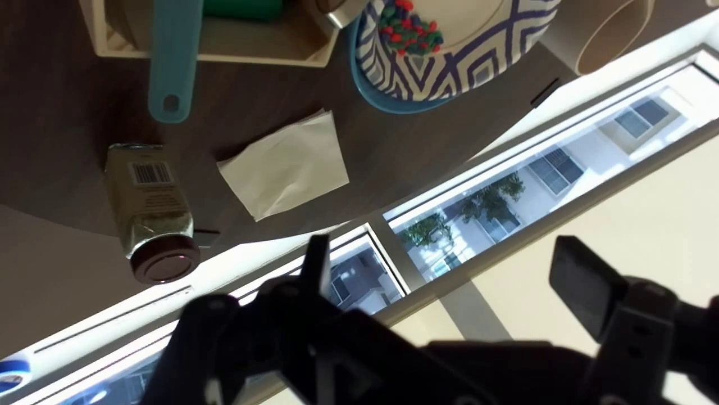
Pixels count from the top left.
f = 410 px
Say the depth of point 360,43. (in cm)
Depth: 27.2 centimeters.
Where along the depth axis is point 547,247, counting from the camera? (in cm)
Point 547,247 sits about 91.5 centimeters away.
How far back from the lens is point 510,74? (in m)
Roughly 0.518 meters from the viewpoint.
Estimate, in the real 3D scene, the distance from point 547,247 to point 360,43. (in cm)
Looks like 78.9 centimeters.
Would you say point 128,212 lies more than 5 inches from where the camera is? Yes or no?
yes
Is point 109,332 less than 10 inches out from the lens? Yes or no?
no
